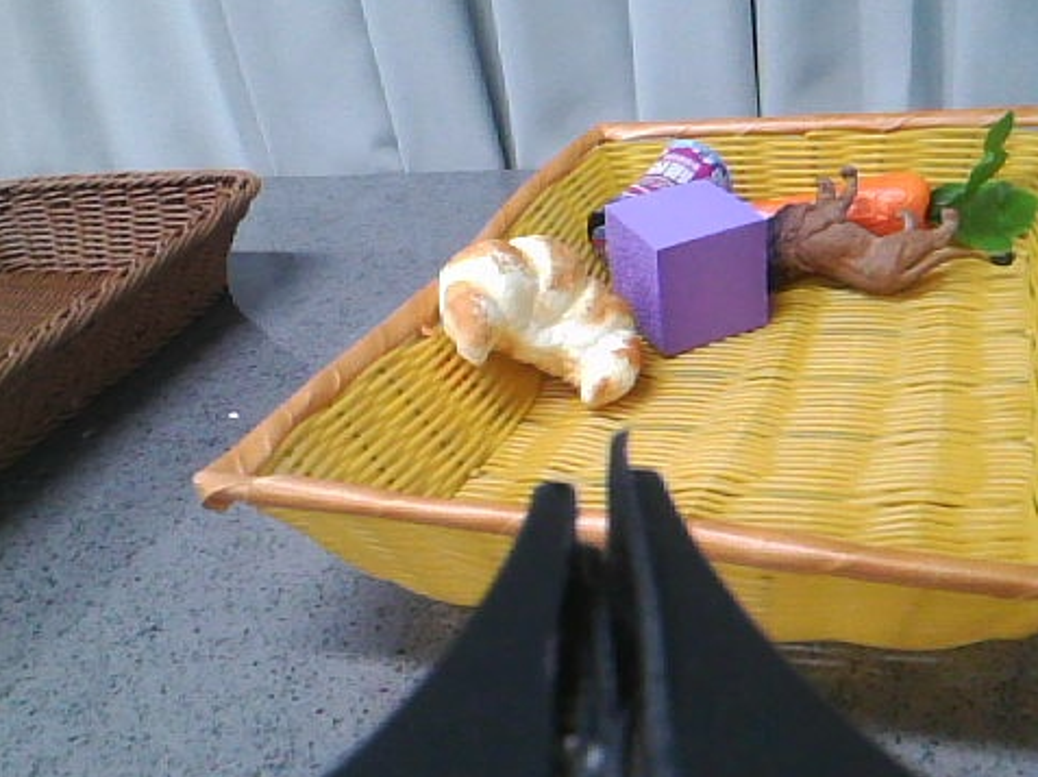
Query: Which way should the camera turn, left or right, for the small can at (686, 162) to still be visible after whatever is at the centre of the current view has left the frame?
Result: Right
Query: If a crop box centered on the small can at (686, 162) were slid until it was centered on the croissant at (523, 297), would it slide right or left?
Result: Left
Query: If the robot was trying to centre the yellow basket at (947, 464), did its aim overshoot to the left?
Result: Yes
